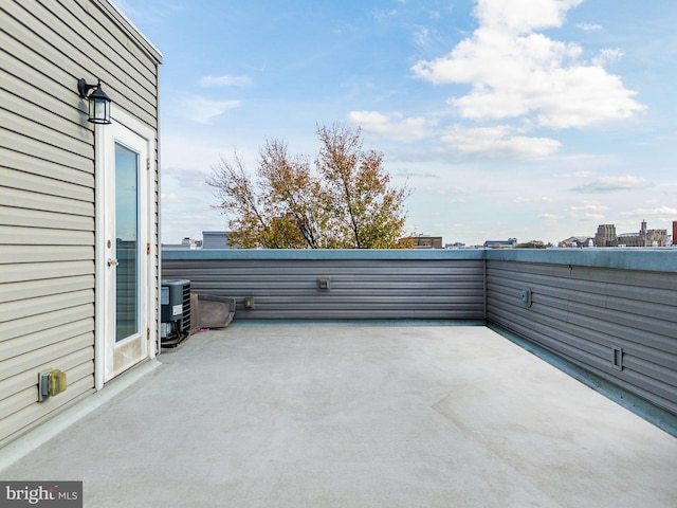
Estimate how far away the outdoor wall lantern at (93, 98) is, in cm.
254.5
